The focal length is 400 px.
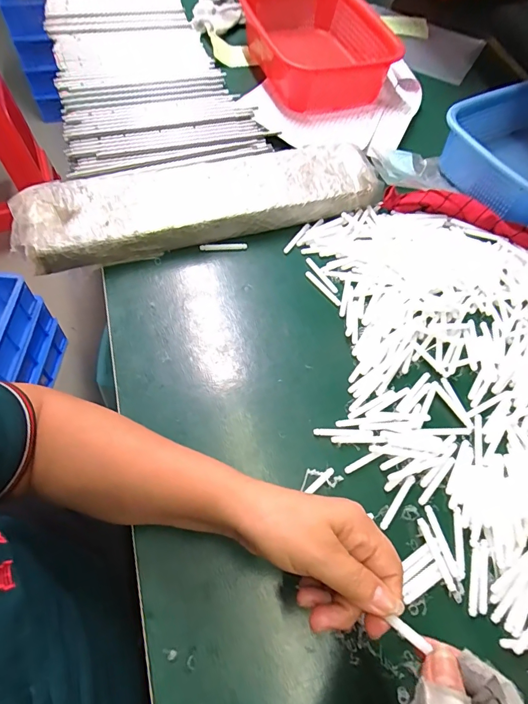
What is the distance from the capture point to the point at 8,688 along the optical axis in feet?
0.611

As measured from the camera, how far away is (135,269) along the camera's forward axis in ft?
1.586

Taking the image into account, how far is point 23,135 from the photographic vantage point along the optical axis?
1.237 metres

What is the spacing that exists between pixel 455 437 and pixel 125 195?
1.501 ft

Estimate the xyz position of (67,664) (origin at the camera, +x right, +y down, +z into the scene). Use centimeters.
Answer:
(-12.4, 19.6, 23.4)

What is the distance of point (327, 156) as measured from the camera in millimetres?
565

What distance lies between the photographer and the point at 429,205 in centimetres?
55.7

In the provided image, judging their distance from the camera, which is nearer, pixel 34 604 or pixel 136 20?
pixel 34 604

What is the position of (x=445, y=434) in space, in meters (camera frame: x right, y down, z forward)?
(0.182, 0.085, 0.405)

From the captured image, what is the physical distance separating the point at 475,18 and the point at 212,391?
1057 millimetres

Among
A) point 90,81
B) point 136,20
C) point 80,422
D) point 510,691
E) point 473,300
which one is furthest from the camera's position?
point 136,20

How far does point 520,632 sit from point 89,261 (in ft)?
1.799

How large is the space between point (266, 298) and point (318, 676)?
14.30 inches

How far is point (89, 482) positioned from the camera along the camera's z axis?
0.955ft

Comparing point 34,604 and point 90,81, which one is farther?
point 90,81

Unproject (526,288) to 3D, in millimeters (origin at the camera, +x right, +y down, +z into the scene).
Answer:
(319, -76, 503)

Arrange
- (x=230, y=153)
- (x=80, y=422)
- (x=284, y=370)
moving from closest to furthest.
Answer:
(x=80, y=422)
(x=284, y=370)
(x=230, y=153)

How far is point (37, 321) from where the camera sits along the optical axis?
1051mm

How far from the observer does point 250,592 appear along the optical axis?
32.0 cm

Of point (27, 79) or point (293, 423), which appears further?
point (27, 79)

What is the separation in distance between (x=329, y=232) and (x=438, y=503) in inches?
13.79

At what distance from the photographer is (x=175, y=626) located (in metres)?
0.301

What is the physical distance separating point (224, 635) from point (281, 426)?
0.184 metres
